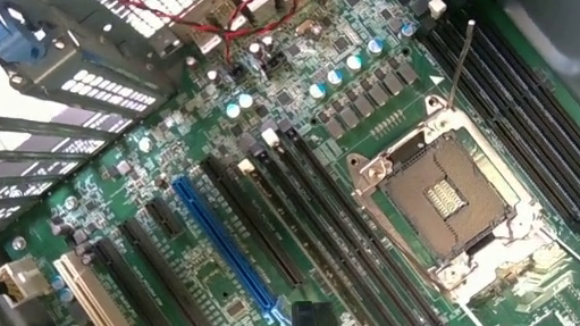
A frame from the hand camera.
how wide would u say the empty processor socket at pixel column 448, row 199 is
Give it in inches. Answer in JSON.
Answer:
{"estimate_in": 1.9}
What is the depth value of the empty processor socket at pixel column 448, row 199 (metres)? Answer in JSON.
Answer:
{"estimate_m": 0.252}
